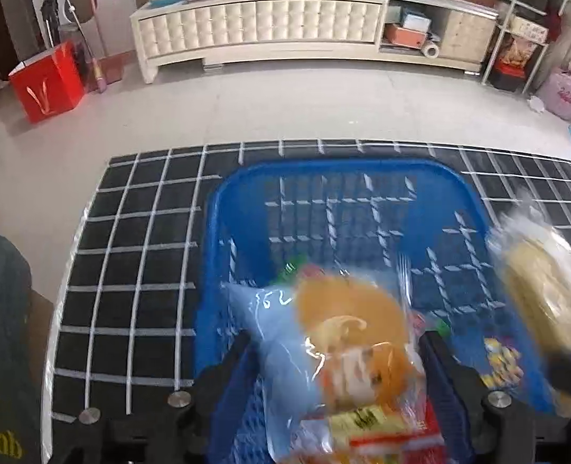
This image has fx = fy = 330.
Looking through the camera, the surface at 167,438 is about 60mm away.
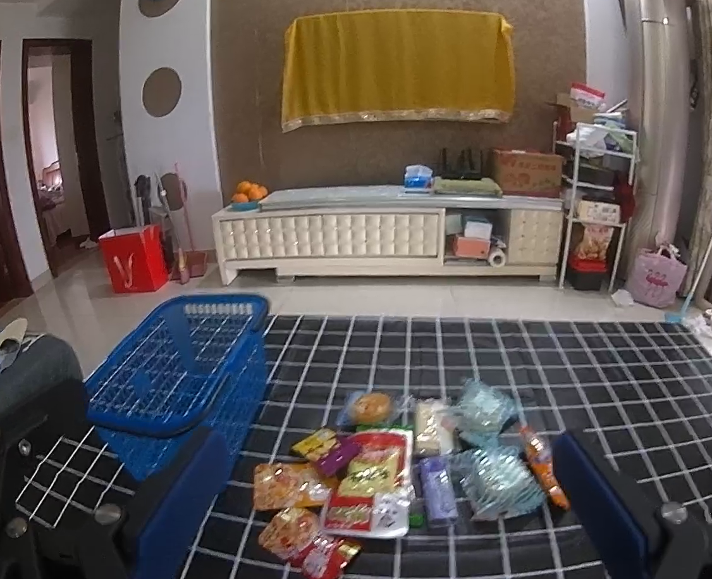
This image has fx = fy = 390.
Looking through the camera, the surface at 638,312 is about 1469mm away.
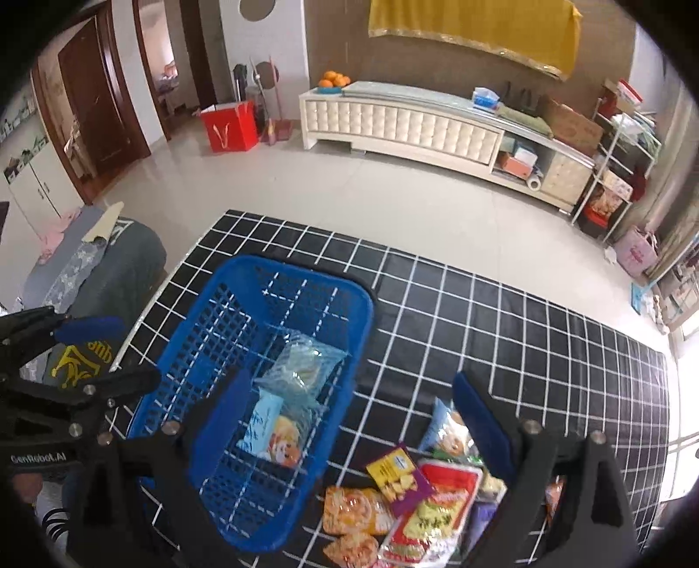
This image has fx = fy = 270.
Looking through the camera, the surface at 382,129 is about 1269mm away.
